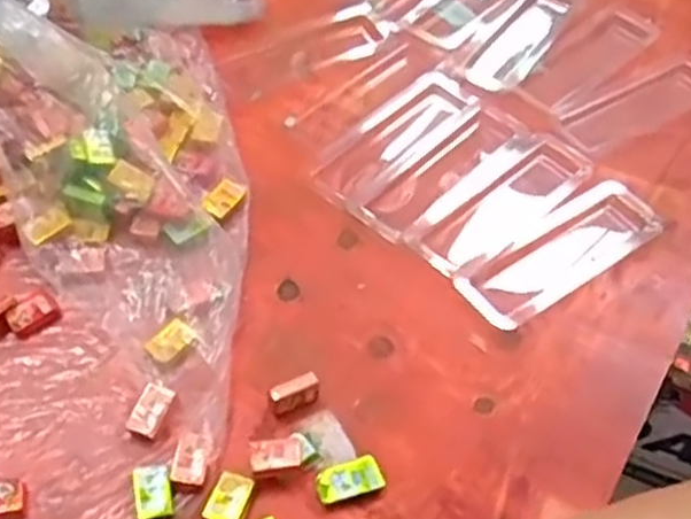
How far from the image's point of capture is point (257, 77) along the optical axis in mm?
594

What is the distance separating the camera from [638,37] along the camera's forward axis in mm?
653

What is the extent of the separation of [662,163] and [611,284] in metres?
0.11

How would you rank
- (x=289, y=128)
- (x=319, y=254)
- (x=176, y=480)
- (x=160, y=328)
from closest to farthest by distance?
(x=176, y=480)
(x=160, y=328)
(x=319, y=254)
(x=289, y=128)

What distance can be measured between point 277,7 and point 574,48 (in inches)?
8.91

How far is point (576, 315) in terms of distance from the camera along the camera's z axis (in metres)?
0.49

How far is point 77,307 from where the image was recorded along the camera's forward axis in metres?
0.46

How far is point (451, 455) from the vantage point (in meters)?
0.43

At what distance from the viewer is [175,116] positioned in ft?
1.80

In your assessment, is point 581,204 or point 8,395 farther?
point 581,204

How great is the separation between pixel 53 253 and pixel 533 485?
280mm

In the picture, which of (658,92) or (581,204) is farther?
(658,92)

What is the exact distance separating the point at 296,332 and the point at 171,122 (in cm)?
17.2

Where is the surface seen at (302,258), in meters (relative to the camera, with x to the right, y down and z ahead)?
(-0.025, 0.000, 0.500)

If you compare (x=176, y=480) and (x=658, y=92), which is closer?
(x=176, y=480)

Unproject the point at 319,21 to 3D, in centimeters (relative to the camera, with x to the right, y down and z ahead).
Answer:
(-1.9, -17.4, 63.2)

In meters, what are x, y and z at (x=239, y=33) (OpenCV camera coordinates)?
(-0.076, -0.161, 0.615)

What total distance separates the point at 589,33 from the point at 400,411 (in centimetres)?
36.2

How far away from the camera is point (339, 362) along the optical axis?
1.524 ft

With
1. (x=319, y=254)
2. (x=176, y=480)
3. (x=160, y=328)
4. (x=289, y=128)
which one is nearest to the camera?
(x=176, y=480)

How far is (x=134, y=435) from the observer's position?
1.385 ft

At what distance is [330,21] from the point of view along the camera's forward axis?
0.63m

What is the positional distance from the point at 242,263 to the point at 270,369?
6.5cm
